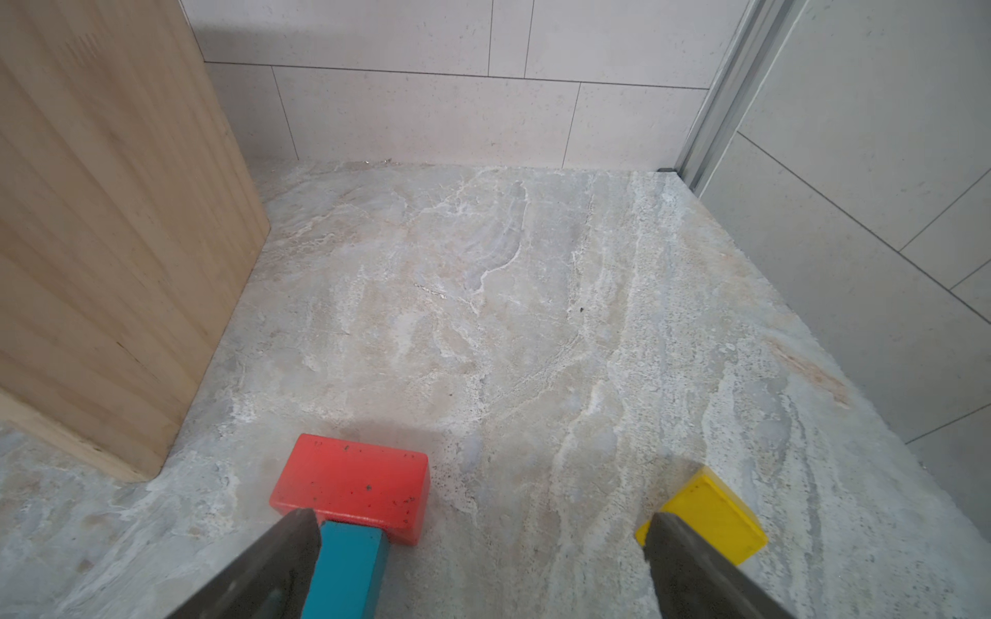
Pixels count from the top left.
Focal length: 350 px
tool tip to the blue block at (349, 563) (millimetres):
71
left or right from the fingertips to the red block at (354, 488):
left
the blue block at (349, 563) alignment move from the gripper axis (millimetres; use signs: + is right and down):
-51, 46
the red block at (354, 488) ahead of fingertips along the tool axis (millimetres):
37
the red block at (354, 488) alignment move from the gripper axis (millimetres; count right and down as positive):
-54, 33
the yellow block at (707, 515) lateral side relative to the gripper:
right
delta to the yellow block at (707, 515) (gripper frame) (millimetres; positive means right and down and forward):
96, 47, 38
